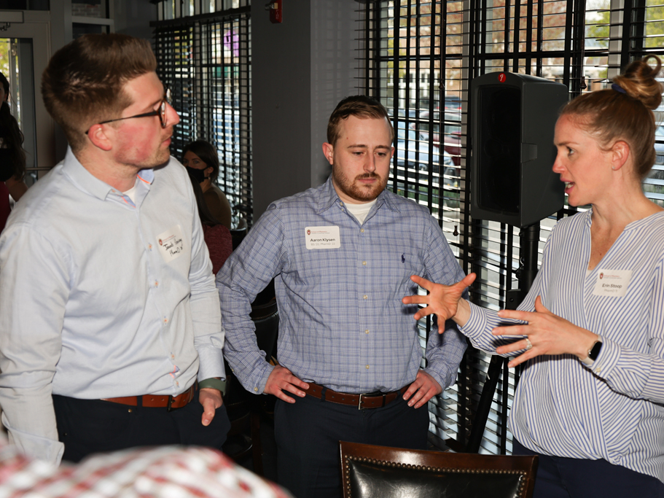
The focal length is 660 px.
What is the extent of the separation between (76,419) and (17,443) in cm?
14

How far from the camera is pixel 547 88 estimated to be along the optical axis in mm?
2111

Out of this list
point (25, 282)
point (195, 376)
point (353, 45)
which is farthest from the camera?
point (353, 45)

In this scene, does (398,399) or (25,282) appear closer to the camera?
(25,282)

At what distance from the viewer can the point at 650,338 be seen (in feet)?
5.02

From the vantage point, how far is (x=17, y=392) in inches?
59.1

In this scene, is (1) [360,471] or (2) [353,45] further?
(2) [353,45]

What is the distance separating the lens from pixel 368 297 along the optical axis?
2.14m

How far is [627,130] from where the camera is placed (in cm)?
161

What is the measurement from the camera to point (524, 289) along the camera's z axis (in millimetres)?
2253

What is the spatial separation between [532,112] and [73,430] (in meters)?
1.61

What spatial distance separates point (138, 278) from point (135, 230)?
0.12 meters

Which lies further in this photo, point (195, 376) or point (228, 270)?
point (228, 270)

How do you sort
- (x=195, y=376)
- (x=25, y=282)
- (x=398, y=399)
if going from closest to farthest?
(x=25, y=282) → (x=195, y=376) → (x=398, y=399)

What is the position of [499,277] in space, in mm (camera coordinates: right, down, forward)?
(798, 135, 3123)

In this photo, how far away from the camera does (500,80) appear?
7.10 feet

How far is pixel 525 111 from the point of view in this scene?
6.77 ft

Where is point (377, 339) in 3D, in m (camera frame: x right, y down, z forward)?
(0.15, 0.29, 2.14)

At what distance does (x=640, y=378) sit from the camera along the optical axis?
1.48 m

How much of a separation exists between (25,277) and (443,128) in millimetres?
2296

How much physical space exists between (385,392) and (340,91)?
2440 millimetres

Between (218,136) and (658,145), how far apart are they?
439 centimetres

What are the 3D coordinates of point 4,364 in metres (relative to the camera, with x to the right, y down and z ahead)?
(-0.75, 0.26, 1.52)
